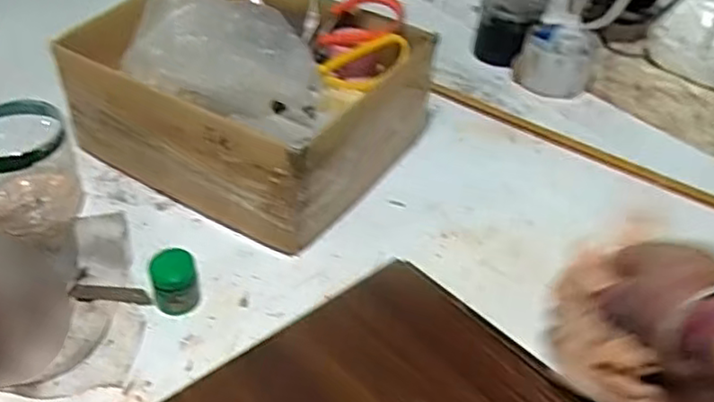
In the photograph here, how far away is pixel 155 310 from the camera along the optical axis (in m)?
0.560

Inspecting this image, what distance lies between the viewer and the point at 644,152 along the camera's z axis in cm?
77.6

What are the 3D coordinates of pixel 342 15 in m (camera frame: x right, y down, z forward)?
(-0.018, -0.199, 0.736)

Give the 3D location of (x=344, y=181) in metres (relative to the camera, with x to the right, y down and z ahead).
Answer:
(-0.013, -0.018, 0.634)

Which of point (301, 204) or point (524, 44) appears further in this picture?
point (524, 44)

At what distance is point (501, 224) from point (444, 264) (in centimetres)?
8.2

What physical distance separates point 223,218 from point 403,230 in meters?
0.178

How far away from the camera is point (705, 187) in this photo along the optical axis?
73.5 centimetres

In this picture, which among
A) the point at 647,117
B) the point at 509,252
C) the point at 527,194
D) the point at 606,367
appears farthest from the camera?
the point at 647,117

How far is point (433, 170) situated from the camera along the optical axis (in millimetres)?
734

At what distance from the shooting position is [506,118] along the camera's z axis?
822 mm

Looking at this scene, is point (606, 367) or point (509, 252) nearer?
point (606, 367)

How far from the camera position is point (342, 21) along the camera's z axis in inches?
29.10

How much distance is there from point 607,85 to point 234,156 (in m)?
0.546

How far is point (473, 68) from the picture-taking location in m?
0.906

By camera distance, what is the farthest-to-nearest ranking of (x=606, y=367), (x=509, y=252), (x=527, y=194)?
(x=527, y=194)
(x=509, y=252)
(x=606, y=367)

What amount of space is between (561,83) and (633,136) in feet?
0.347

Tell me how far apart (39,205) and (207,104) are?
21.5 cm

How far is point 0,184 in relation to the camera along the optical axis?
62.9 centimetres

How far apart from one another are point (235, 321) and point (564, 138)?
451 mm

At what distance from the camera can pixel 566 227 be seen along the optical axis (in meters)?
0.657

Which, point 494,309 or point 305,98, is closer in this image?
point 494,309

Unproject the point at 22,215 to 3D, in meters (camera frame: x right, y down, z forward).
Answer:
(-0.329, 0.013, 0.618)
